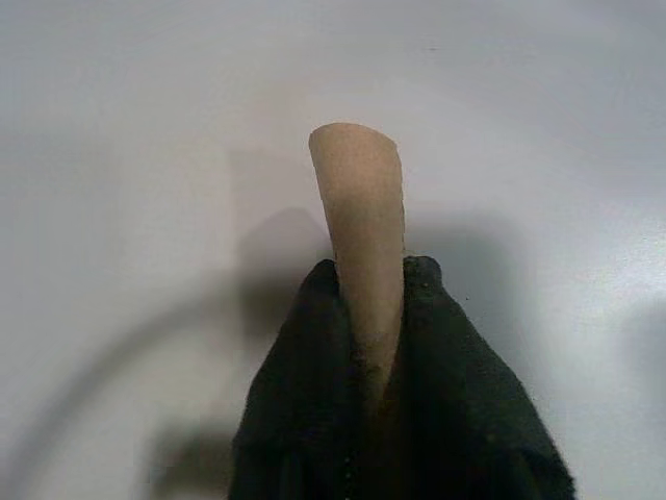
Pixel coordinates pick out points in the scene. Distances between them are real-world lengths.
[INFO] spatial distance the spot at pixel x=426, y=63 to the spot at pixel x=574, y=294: 3.0 inches
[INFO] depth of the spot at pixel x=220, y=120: 4.9 inches
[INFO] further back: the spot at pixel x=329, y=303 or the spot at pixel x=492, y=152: The spot at pixel x=492, y=152
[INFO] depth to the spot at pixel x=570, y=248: 4.1 inches
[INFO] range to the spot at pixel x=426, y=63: 5.0 inches
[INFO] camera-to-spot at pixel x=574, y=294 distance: 4.0 inches
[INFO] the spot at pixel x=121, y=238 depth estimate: 4.5 inches
